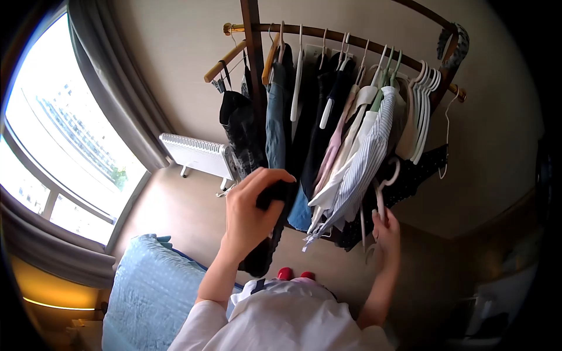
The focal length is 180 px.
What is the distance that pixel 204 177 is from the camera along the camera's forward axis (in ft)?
5.662

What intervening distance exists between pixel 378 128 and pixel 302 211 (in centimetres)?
53.7

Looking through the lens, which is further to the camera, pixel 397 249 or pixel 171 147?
pixel 171 147

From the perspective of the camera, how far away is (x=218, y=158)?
1357 mm

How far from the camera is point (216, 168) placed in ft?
4.918

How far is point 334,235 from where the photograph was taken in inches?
47.69

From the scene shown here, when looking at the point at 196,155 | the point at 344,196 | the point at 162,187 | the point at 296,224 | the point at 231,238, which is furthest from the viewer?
the point at 162,187

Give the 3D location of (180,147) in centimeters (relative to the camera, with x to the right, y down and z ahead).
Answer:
(-81.3, -28.2, 141.1)

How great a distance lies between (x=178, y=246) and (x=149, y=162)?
0.937 m

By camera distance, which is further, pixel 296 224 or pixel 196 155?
pixel 196 155

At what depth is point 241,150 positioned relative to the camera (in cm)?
79.1

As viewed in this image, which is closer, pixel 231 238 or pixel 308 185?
pixel 231 238

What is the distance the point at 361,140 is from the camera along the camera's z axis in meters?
0.378

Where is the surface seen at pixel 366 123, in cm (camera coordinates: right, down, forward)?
(20.9, -12.7, 35.7)

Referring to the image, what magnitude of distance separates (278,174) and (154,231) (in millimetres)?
1784

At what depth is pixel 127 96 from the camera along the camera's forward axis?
1015 millimetres

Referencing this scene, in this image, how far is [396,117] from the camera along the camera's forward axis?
15.37 inches

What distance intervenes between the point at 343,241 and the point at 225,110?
1.074 meters

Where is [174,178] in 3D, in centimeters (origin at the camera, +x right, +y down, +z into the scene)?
(-106.1, -2.1, 173.5)

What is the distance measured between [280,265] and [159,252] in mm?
878

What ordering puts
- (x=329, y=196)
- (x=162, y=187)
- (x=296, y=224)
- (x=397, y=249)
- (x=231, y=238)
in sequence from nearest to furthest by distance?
(x=231, y=238) < (x=397, y=249) < (x=329, y=196) < (x=296, y=224) < (x=162, y=187)

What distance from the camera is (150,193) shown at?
1.638 m

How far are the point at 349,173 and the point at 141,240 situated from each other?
1190 millimetres
